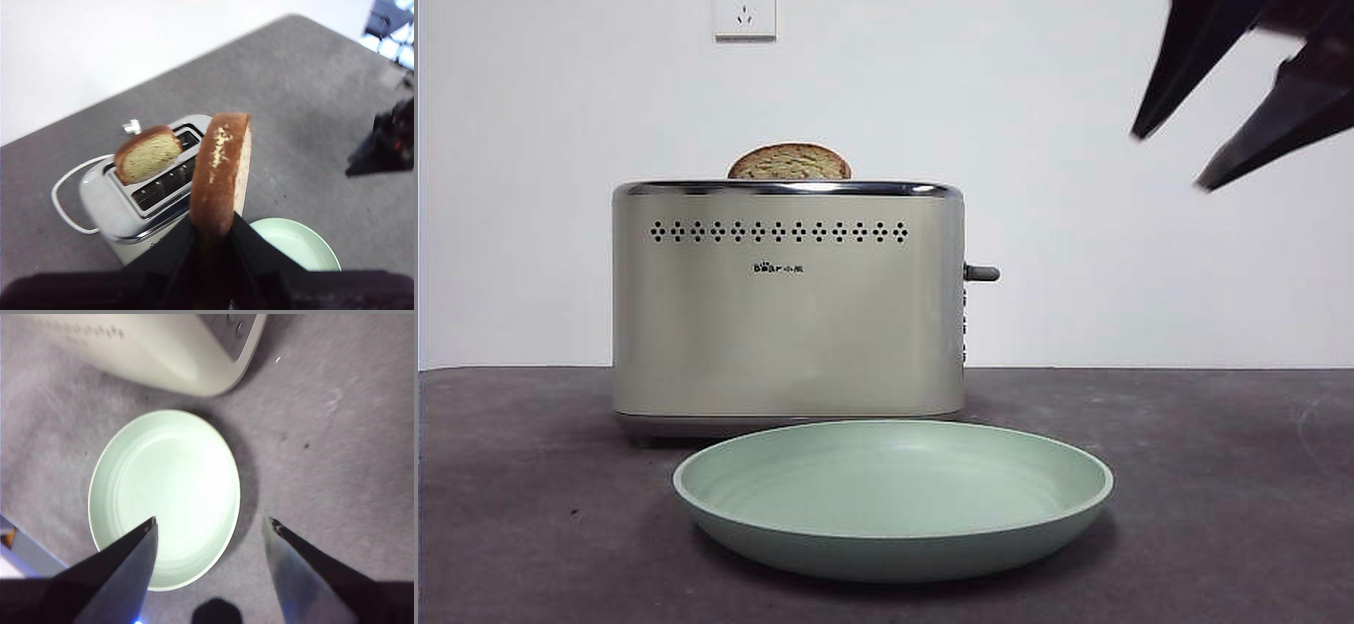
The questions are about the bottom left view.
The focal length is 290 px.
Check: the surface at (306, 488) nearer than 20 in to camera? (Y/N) Y
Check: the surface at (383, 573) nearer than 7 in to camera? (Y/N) N
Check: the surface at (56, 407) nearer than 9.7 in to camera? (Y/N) N
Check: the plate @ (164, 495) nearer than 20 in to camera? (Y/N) Y
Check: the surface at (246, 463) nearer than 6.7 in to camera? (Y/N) N
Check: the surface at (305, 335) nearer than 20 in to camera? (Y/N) Y
